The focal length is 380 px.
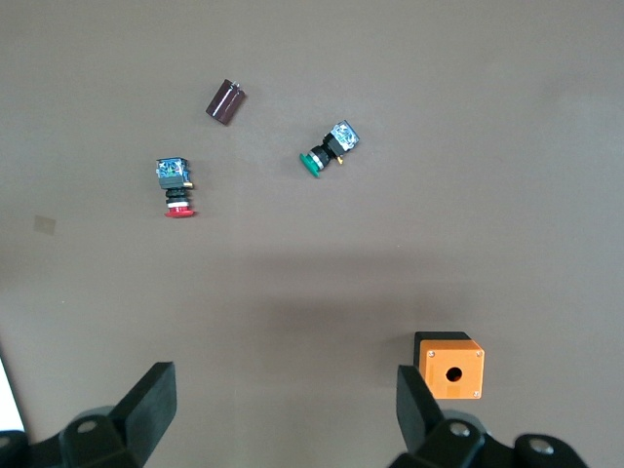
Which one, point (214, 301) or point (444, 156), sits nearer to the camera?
point (444, 156)

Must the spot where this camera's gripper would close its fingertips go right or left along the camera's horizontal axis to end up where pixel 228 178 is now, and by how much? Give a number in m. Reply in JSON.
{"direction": "left", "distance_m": 0.110}

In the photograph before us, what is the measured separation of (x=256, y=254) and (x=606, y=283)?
51.2 centimetres

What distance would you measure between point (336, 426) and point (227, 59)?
1.838 ft

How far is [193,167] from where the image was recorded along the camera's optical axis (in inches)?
20.79

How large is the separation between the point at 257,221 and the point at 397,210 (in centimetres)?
19.8

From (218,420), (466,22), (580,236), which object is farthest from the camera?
(218,420)

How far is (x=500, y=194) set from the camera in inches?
20.82

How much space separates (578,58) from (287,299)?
1.700ft

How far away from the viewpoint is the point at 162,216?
53.9 centimetres

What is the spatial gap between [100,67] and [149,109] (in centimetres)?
8.5

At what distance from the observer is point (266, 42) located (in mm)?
502

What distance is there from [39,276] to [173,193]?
0.25 meters

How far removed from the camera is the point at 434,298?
552 mm

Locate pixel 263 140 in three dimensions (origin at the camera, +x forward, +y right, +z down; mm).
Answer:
(522, -70, -131)

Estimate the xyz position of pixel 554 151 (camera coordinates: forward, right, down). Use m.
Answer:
(0.520, 0.333, -0.117)

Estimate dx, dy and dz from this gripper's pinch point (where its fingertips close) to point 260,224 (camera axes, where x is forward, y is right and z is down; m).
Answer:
(0.375, -0.066, -0.075)

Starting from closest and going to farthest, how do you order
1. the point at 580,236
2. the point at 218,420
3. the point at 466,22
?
1. the point at 466,22
2. the point at 580,236
3. the point at 218,420

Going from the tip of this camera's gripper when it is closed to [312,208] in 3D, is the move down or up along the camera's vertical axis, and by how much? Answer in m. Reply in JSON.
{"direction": "up", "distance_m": 0.098}

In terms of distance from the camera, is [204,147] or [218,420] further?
[218,420]

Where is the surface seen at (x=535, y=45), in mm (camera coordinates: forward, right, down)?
(500, 296, -255)

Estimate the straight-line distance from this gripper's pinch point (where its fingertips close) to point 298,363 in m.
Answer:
0.43

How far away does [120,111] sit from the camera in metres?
0.52

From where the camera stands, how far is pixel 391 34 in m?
0.50

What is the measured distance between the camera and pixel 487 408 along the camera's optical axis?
1.891 feet

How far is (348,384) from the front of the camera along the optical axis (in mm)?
573
